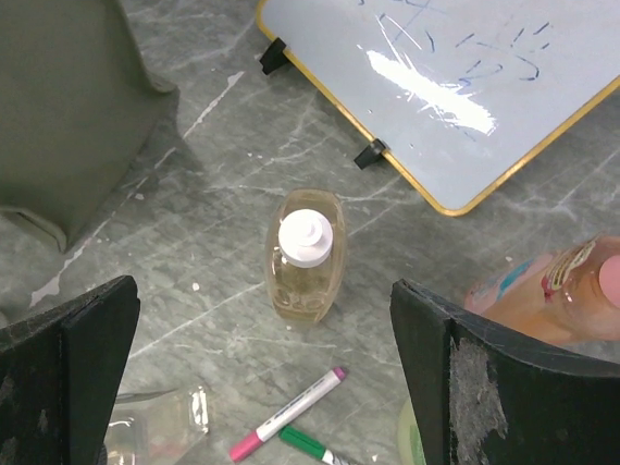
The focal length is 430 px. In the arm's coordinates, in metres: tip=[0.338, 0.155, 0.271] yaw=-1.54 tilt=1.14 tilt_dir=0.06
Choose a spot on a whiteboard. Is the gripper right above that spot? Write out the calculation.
Whiteboard: at (446, 73)
Spot straight below the gripper: (287, 308)
Error right in the image ≈ 0.137 m
Error up in the image ≈ 0.209 m
Image right, in the arm's axes = (cos(yaw), sin(yaw)) = (cos(-1.54), sin(-1.54)) = (0.031, -1.000)
Image up, in the arm's axes = (-sin(yaw), cos(yaw)) = (1.000, 0.031)
Move = error right * image right + error up * image up = 0.137 * (0.031, -1.000) + 0.209 * (1.000, 0.031) = (0.213, -0.131) m
Target = tip + move = (0.338, 0.155) + (0.213, -0.131) = (0.551, 0.024) m
Distance to move = sqrt(0.213^2 + (-0.131)^2) = 0.250 m
Lined up (within 0.02 m)? 0.250 >= 0.02, so no
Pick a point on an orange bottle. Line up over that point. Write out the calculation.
Orange bottle: at (549, 291)
Spot straight below the gripper: (287, 308)
Error right in the image ≈ 0.157 m
Error up in the image ≈ 0.009 m
Image right, in the arm's axes = (cos(yaw), sin(yaw)) = (cos(-1.54), sin(-1.54)) = (0.031, -1.000)
Image up, in the arm's axes = (-sin(yaw), cos(yaw)) = (1.000, 0.031)
Move = error right * image right + error up * image up = 0.157 * (0.031, -1.000) + 0.009 * (1.000, 0.031) = (0.014, -0.157) m
Target = tip + move = (0.338, 0.155) + (0.014, -0.157) = (0.352, -0.002) m
Distance to move = sqrt(0.014^2 + (-0.157)^2) = 0.158 m
Lined up before the move (within 0.02 m)? 0.158 >= 0.02, so no
